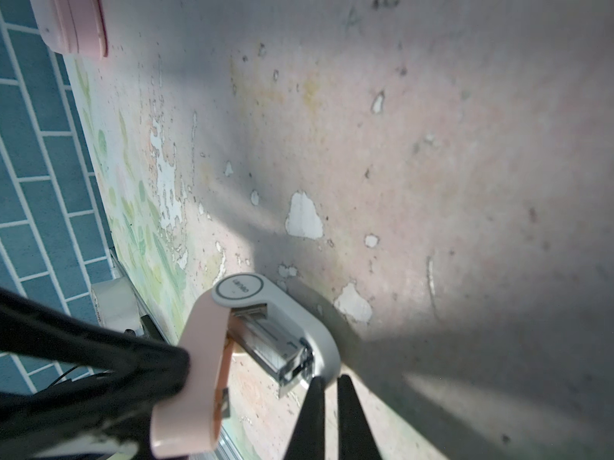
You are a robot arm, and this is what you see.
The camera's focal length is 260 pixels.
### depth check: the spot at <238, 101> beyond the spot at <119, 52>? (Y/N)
N

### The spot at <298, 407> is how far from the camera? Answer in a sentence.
From the lens, the spot at <298, 407> is about 13.8 centimetres away.

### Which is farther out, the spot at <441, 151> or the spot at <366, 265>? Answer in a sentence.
As for the spot at <441, 151> and the spot at <366, 265>, the farther away is the spot at <366, 265>.

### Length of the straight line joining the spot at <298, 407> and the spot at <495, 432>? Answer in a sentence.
The distance from the spot at <298, 407> to the spot at <495, 432> is 10.1 centimetres.

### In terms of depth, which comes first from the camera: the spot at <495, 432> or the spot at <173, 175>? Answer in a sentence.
Between the spot at <495, 432> and the spot at <173, 175>, the lens is nearest to the spot at <495, 432>.

